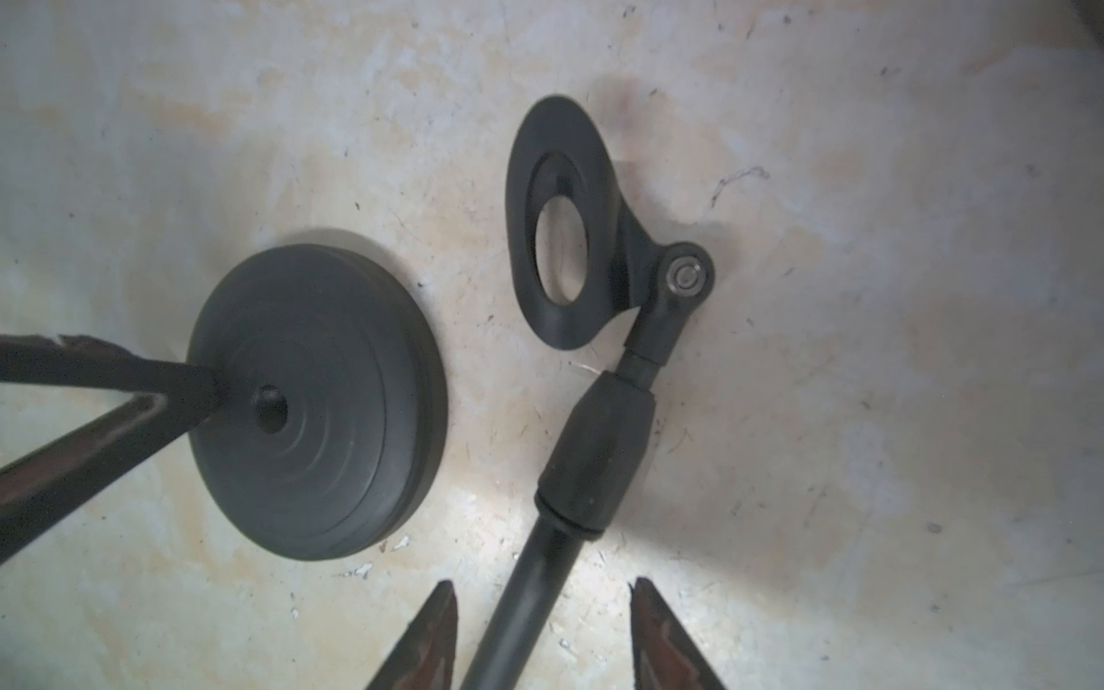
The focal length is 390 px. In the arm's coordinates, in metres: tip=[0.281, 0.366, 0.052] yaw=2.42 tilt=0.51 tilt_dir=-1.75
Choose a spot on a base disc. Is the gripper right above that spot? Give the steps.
Base disc: pixel (317, 395)
Where the gripper would land: (568, 545)
Gap right in the picture ~ -0.093 m
Gap up in the picture ~ 0.039 m
Picture right, in the arm's axes = (cos(yaw), sin(yaw)) = (cos(2.42), sin(2.42)) = (-0.751, 0.661)
Picture up, in the arm's axes = (-sin(yaw), cos(yaw)) = (-0.661, -0.751)
Move = gap right * picture right + gap up * picture up = -0.093 * (-0.751, 0.661) + 0.039 * (-0.661, -0.751) = (0.044, -0.091) m
Target = tip + move = (0.281, 0.366) + (0.044, -0.091) = (0.325, 0.275) m
Length of the move = sqrt(0.044**2 + (-0.091)**2) = 0.101 m
Lined up (within 0.02 m)? 0.101 >= 0.02, so no
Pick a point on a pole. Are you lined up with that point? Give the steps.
Pole: pixel (596, 441)
Where the gripper would land: (568, 545)
Gap right in the picture ~ 0.008 m
Gap up in the picture ~ 0.030 m
Picture right, in the arm's axes = (cos(yaw), sin(yaw)) = (cos(2.42), sin(2.42)) = (-0.751, 0.661)
Picture up, in the arm's axes = (-sin(yaw), cos(yaw)) = (-0.661, -0.751)
Move = gap right * picture right + gap up * picture up = 0.008 * (-0.751, 0.661) + 0.030 * (-0.661, -0.751) = (-0.026, -0.017) m
Target = tip + move = (0.281, 0.366) + (-0.026, -0.017) = (0.255, 0.349) m
Length of the move = sqrt((-0.026)**2 + (-0.017)**2) = 0.031 m
Lined up (within 0.02 m)? 0.031 >= 0.02, so no
